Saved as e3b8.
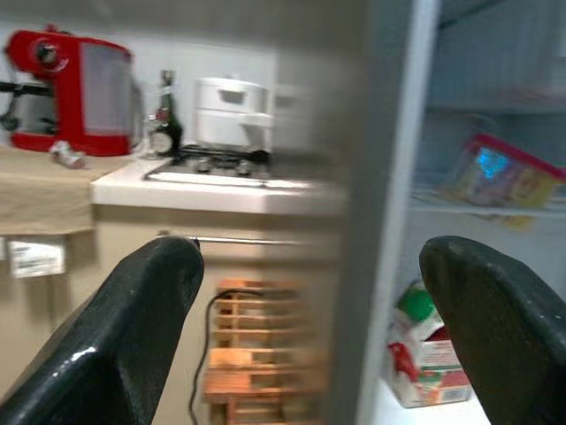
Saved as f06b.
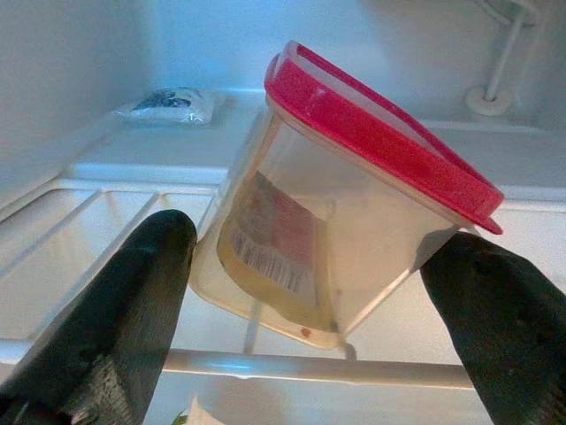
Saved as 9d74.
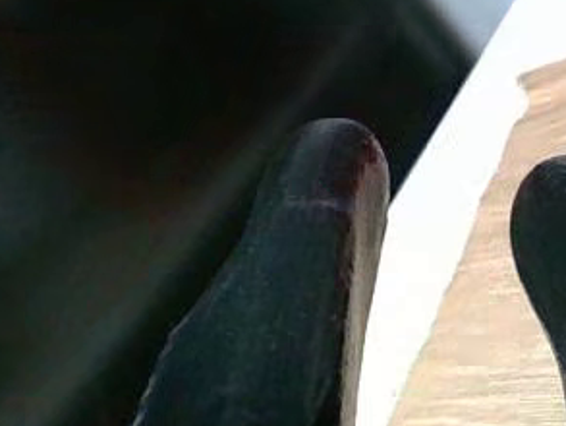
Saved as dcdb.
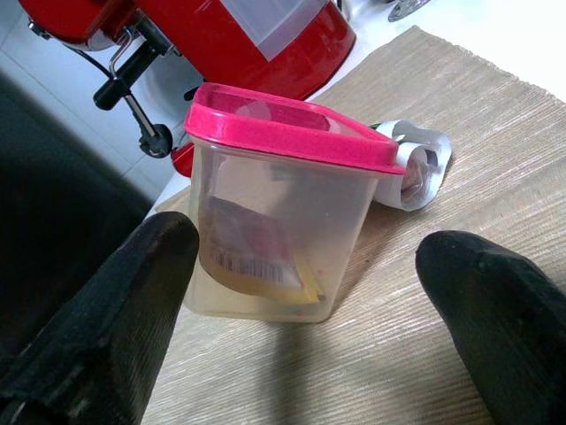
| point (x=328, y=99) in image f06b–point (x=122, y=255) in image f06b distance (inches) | 2.1 |
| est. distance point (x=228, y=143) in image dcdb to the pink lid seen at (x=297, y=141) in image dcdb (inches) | 0.8 |
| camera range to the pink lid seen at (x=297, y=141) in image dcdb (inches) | 3.9 |
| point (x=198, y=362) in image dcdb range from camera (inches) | 5.9 |
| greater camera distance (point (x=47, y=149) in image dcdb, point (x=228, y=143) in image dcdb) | point (x=47, y=149) in image dcdb |
